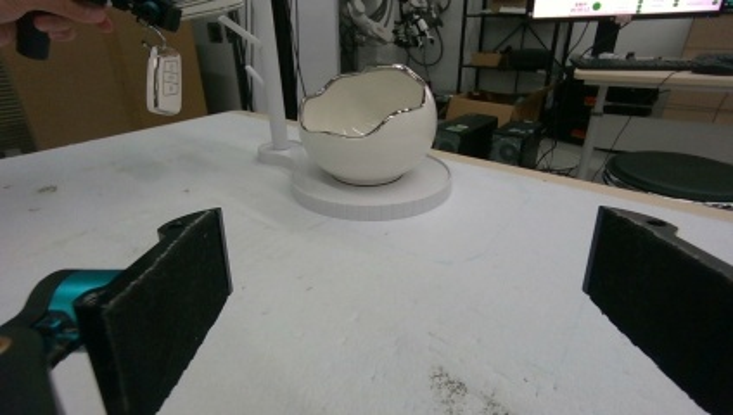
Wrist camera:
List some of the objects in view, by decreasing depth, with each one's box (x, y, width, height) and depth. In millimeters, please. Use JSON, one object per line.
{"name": "black metal shelf", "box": [456, 2, 106, 91], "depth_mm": 2910}
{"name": "cardboard box", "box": [470, 52, 35, 15], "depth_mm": 2847}
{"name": "cardboard box", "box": [446, 85, 107, 41], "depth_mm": 2397}
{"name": "cardboard box", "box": [0, 9, 207, 141], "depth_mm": 1724}
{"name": "black speaker", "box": [432, 114, 66, 45], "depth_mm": 1672}
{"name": "black speaker", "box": [489, 121, 52, 48], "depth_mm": 1656}
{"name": "cardboard box", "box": [662, 107, 54, 16], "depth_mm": 1616}
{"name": "black keyboard", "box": [570, 55, 125, 16], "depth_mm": 1309}
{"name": "black round stool", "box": [603, 150, 130, 59], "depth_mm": 890}
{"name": "white ceramic bowl", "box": [299, 66, 138, 119], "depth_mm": 417}
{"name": "white round stand", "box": [259, 145, 192, 76], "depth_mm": 355}

